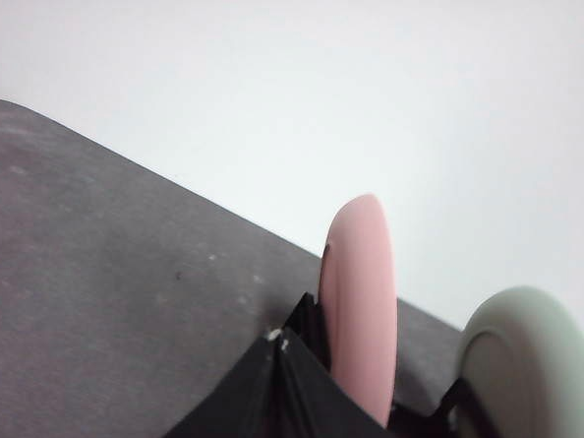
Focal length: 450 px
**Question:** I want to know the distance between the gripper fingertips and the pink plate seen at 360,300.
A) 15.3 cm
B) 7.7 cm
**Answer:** A)

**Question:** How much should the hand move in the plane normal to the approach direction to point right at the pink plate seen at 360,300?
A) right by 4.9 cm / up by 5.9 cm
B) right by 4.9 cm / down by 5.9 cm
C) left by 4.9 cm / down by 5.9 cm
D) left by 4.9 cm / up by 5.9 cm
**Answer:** B)

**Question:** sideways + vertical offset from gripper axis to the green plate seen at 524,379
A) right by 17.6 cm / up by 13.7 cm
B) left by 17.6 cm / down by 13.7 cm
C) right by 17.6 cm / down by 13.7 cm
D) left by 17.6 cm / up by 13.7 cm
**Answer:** C)

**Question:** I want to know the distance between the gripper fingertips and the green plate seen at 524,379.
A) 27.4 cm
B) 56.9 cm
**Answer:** A)

